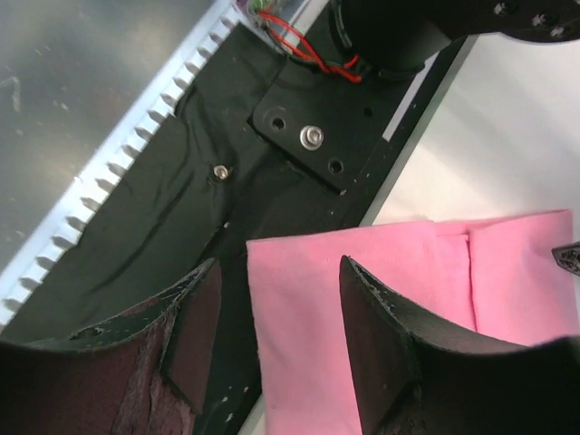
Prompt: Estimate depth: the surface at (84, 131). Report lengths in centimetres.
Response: 16.9 cm.

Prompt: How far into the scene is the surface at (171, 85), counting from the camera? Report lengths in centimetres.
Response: 18.1 cm.

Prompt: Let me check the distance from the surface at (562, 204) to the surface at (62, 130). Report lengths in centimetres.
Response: 32.9 cm.

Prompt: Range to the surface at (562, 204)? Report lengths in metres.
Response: 0.263 m.

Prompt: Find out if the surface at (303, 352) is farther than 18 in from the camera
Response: No.

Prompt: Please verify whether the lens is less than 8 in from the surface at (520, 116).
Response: No.

